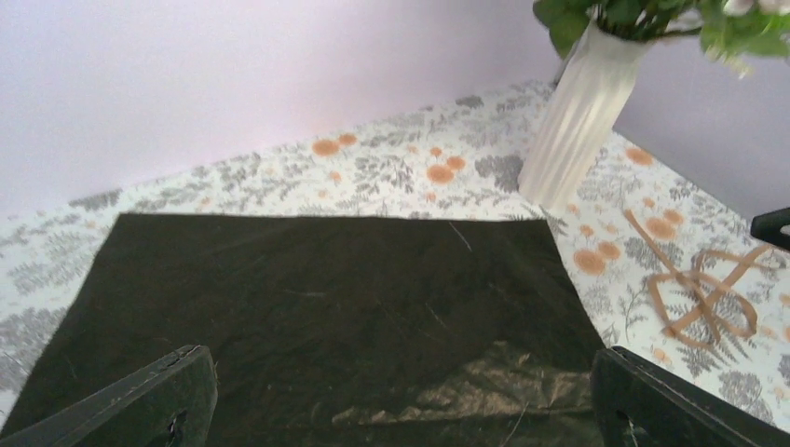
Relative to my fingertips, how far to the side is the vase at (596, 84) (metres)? Right by 0.213 metres
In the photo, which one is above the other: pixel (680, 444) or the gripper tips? The gripper tips
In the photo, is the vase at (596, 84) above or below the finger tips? Above
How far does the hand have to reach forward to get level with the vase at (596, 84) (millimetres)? 394 millimetres
